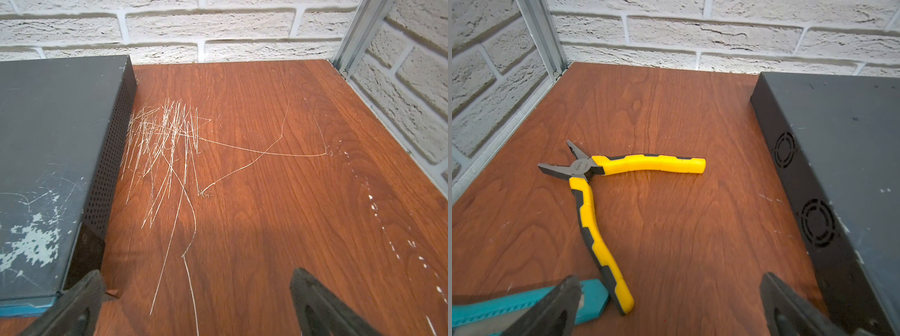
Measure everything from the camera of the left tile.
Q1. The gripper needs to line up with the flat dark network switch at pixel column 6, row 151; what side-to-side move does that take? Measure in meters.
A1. Left 0.191 m

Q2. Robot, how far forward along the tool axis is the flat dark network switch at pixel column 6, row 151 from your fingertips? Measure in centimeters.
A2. 11.2 cm

